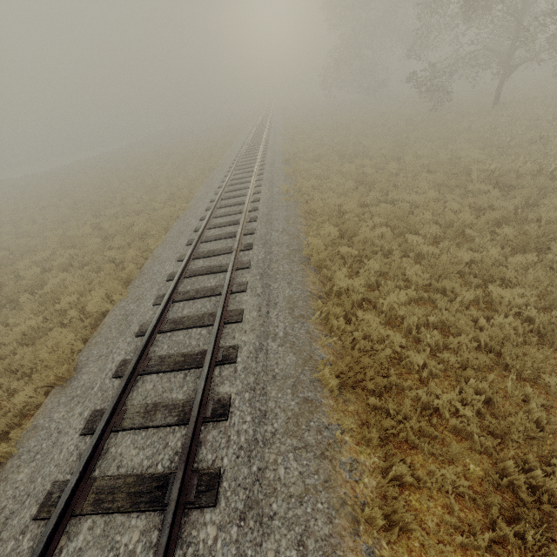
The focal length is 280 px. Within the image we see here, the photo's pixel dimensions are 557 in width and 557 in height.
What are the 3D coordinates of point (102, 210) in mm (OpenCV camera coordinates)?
(-10718, -4155, 16938)

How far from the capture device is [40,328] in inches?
312

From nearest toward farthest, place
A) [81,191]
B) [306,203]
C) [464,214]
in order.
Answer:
[464,214] < [306,203] < [81,191]

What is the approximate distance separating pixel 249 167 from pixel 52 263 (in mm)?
11606

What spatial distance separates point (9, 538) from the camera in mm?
3607

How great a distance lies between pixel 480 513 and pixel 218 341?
15.2 ft

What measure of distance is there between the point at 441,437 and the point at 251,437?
2798mm

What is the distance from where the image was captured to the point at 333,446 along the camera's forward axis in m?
4.01

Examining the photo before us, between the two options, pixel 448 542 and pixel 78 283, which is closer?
pixel 448 542

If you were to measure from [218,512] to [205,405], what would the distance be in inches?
57.2

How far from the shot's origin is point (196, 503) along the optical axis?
11.4 feet

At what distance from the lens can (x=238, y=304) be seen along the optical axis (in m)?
6.65

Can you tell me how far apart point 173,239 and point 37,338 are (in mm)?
5186

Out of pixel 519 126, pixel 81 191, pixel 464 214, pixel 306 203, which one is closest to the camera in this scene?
pixel 464 214

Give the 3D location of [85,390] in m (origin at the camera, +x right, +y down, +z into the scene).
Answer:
(-3.84, 2.23, 5.55)

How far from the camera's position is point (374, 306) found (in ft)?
22.1

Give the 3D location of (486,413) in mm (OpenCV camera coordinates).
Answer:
(3272, 2134, 4391)

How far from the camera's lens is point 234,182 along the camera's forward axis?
15383mm

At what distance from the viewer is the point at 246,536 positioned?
322 centimetres

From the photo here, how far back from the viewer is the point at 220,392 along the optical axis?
15.6ft

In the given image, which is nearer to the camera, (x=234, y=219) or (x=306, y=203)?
(x=234, y=219)

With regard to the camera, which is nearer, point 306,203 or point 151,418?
point 151,418

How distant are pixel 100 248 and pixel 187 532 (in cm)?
1143
